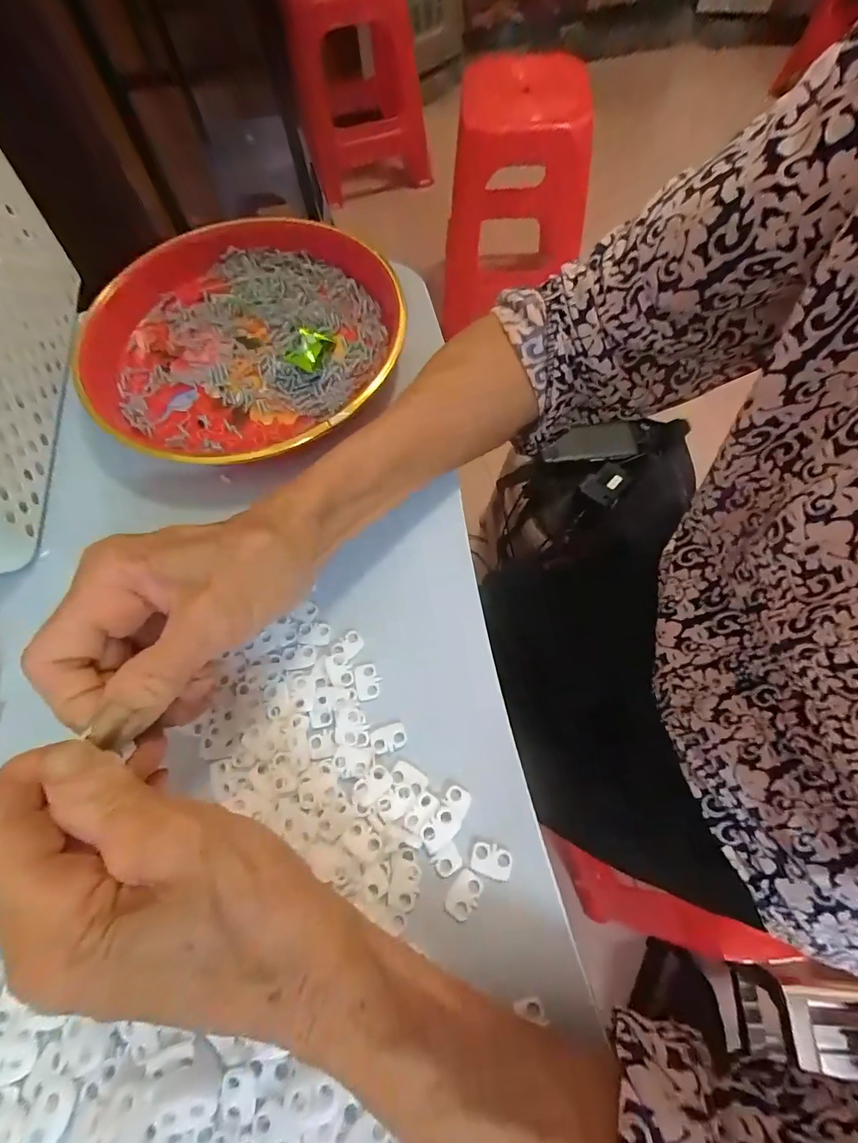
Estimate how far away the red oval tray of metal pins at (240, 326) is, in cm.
33.3
